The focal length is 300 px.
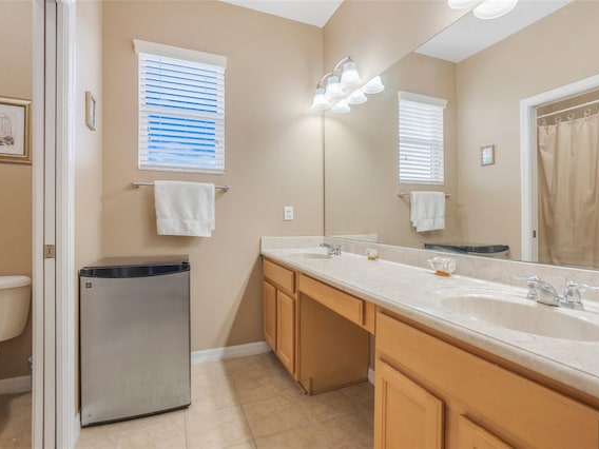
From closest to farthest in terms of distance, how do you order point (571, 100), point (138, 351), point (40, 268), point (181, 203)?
point (571, 100), point (40, 268), point (138, 351), point (181, 203)

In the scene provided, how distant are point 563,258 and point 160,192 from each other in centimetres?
215

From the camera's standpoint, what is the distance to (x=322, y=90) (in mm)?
2429

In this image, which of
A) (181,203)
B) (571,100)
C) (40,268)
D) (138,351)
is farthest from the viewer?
(181,203)

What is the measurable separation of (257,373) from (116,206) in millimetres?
1517

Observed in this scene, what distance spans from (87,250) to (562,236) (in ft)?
7.20

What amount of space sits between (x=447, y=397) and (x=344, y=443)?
916mm

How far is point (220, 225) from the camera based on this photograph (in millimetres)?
2318

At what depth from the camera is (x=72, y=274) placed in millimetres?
1409

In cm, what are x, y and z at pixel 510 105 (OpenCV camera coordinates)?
(84, -47, 120)

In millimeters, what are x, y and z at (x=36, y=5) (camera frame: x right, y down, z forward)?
(-1144, -952, 1308)

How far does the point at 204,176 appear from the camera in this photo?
227cm

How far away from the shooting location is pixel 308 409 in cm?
171

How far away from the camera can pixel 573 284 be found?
0.91 metres

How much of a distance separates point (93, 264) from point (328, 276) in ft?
4.51

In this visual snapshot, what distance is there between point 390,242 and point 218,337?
149 centimetres

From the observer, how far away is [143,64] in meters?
2.14

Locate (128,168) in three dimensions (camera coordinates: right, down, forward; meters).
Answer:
(-1.19, -0.39, 2.09)

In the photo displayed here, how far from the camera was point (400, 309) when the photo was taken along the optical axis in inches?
36.4

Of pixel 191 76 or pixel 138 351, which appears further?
pixel 191 76

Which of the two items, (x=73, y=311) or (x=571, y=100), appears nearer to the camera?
(x=571, y=100)

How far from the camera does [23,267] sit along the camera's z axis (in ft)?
6.21
